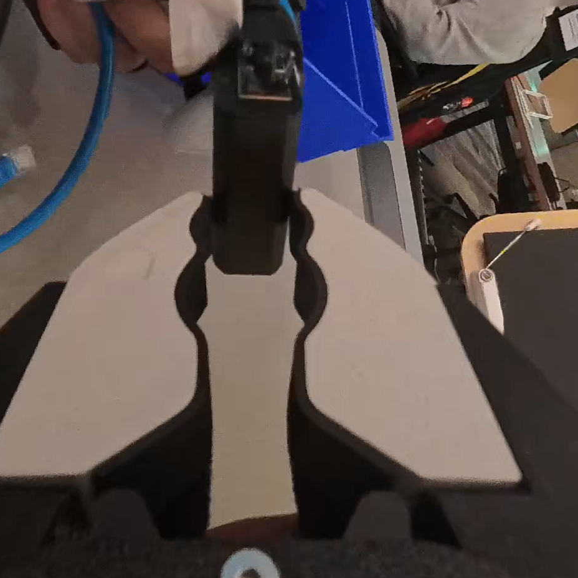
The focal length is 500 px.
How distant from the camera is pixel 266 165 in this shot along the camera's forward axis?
0.11 m

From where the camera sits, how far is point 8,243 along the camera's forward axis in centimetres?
23.0

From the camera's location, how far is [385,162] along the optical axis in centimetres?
75.0

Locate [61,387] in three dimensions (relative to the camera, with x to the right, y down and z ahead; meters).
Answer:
(-0.033, 0.014, 0.073)

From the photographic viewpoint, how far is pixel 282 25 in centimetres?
9.8

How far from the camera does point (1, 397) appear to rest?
72mm

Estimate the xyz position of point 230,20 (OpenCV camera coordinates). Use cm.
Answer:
(-1.6, -7.4, 12.8)

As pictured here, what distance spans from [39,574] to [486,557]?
47 mm

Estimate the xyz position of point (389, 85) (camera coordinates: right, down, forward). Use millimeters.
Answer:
(176, -364, 862)

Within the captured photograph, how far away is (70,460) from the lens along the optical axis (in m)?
0.07

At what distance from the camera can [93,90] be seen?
12.66 inches

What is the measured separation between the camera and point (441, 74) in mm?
1359

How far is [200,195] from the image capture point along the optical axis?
11.9 centimetres
